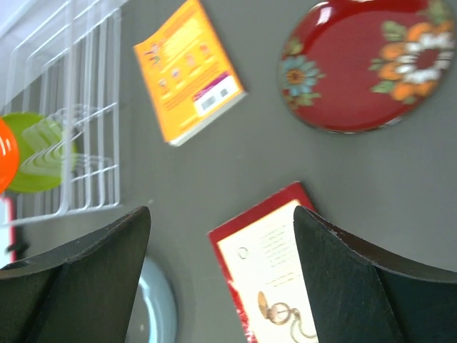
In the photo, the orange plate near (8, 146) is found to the left of the gripper.
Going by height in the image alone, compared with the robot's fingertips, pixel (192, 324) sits lower.
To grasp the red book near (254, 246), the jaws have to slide right.
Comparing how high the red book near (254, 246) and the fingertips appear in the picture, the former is lower.
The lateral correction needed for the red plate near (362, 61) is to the right.
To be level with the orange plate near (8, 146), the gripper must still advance 21.3 cm.
